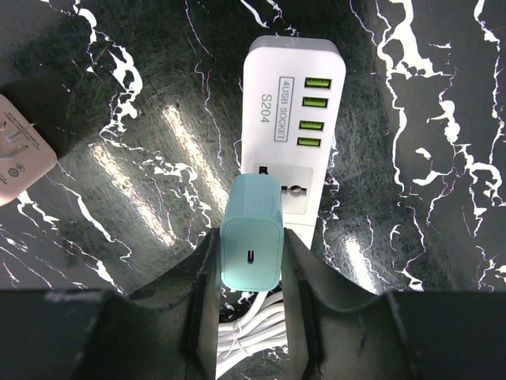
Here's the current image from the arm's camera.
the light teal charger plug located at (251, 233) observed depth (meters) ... 0.133
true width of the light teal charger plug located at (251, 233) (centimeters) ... 2.7
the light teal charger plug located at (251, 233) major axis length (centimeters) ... 5.7
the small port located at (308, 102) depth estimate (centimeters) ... 15.6
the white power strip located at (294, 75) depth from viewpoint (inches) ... 5.8
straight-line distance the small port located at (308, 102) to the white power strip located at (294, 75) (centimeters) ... 1.6
